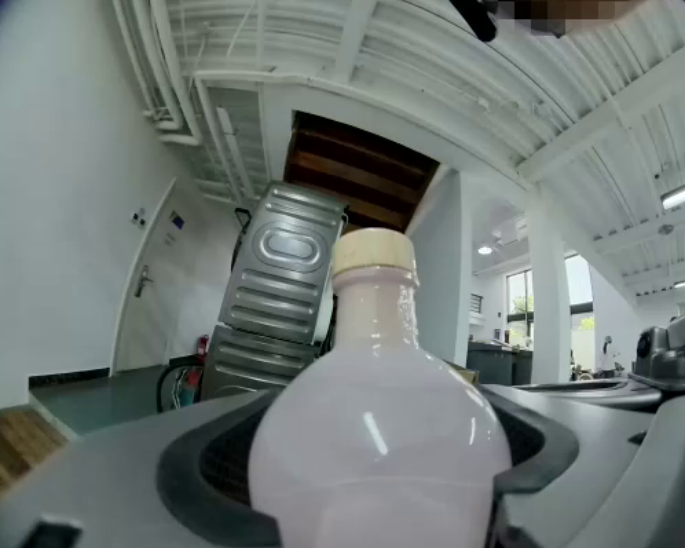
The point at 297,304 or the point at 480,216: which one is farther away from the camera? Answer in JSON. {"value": "point at 480,216"}
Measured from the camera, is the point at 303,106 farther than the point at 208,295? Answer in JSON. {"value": false}
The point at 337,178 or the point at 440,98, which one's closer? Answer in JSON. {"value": "point at 440,98"}
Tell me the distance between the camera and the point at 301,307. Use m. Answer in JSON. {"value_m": 1.02}
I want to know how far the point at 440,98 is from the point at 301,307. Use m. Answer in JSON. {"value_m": 1.69}
